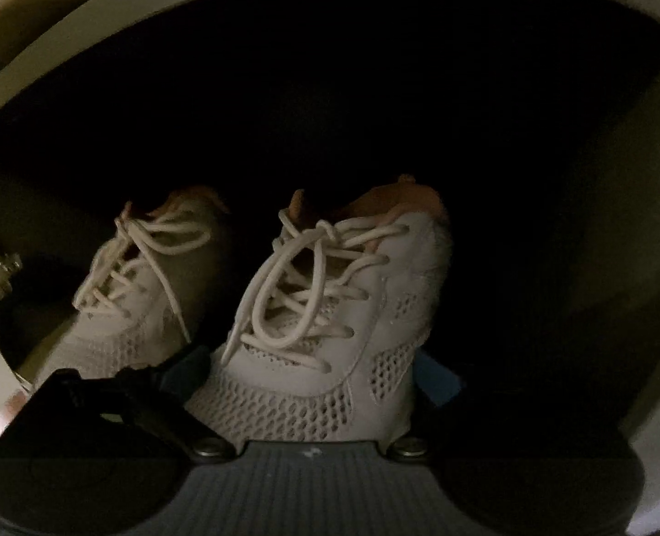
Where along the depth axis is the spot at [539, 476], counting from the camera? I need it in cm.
4.4 centimetres
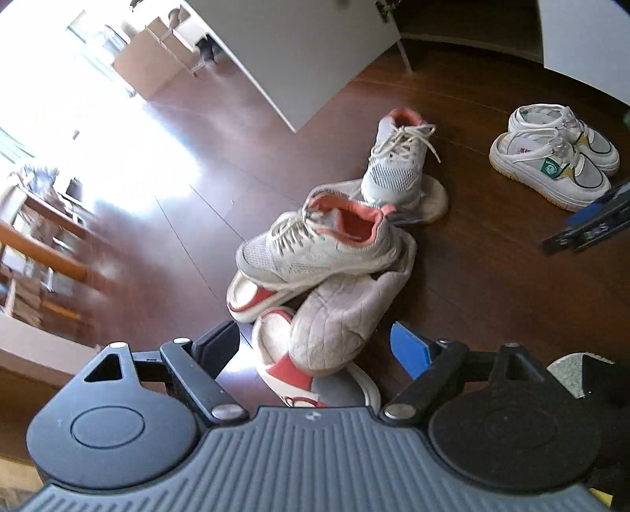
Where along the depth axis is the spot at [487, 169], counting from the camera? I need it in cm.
46.8 centimetres
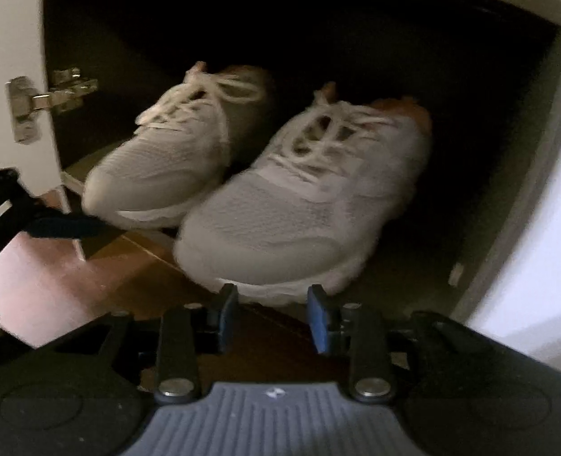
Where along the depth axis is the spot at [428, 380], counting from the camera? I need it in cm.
5.9 centimetres
